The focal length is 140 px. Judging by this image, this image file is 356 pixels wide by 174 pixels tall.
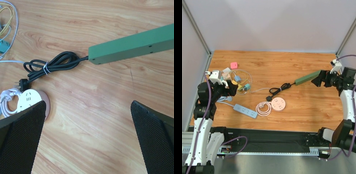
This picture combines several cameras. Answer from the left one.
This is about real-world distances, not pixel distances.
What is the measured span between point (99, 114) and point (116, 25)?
0.212 meters

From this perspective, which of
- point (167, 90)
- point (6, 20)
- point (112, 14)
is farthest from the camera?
point (6, 20)

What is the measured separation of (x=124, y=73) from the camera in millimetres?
305

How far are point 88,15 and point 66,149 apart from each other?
0.351 meters

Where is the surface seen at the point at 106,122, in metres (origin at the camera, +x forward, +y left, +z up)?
(0.312, -0.043, -0.079)

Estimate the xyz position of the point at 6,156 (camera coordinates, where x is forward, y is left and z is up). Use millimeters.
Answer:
(81, 46, -40)

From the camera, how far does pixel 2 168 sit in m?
0.079

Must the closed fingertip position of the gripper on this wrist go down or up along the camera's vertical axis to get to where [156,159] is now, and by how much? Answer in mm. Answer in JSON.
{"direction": "down", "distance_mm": 31}

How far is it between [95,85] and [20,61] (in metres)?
0.287

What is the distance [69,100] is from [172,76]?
0.238 m

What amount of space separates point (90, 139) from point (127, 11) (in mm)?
306

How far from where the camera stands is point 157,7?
28.8cm

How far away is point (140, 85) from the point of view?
28.7 centimetres

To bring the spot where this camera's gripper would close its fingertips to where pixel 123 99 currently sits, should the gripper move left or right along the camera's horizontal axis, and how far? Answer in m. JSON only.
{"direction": "right", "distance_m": 0.076}

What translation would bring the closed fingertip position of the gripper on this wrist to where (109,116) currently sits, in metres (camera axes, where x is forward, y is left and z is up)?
(0.161, -0.048, -0.046)

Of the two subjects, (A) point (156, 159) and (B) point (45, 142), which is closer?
(A) point (156, 159)

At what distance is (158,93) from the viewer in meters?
0.269

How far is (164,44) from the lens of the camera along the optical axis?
24.7 centimetres

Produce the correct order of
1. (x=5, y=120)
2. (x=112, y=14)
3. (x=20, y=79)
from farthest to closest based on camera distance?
(x=20, y=79), (x=112, y=14), (x=5, y=120)

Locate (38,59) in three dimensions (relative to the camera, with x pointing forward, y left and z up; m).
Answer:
(0.401, 0.137, 0.077)

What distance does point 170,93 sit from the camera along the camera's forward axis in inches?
10.24

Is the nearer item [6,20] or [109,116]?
[109,116]

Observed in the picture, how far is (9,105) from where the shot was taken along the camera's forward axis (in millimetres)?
471

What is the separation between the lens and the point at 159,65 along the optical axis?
0.274m

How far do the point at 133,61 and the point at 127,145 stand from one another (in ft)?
0.580

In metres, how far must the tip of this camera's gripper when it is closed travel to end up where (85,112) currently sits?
0.195
